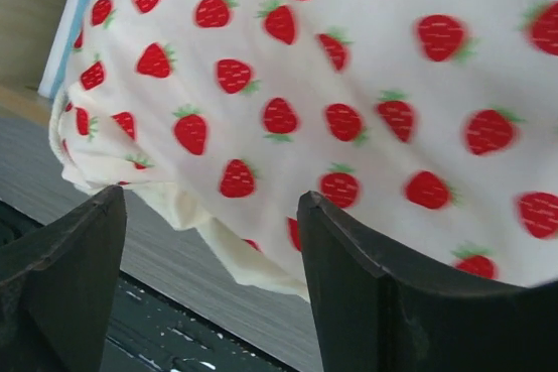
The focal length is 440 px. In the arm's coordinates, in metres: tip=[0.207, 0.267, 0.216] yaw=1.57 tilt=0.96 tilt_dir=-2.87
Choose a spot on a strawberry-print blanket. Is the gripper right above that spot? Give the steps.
Strawberry-print blanket: at (374, 51)
Going straight down, the gripper lands at: (244, 193)
Gap right in the picture ≈ 0.053 m
Gap up in the picture ≈ 0.053 m
Picture right, in the arm's axes = (cos(yaw), sin(yaw)) = (cos(1.57), sin(1.57)) = (0.001, 1.000)
Picture up, in the arm's axes = (-sin(yaw), cos(yaw)) = (-1.000, 0.001)
Move = gap right · picture right + gap up · picture up = 0.053 · (0.001, 1.000) + 0.053 · (-1.000, 0.001) = (-0.053, 0.053) m
New position = tip + move = (0.207, 0.267) + (-0.053, 0.053) = (0.154, 0.320) m
Length of the move = √((-0.053)² + 0.053²) = 0.075 m
Lined up (within 0.02 m)? 0.075 ≥ 0.02, so no
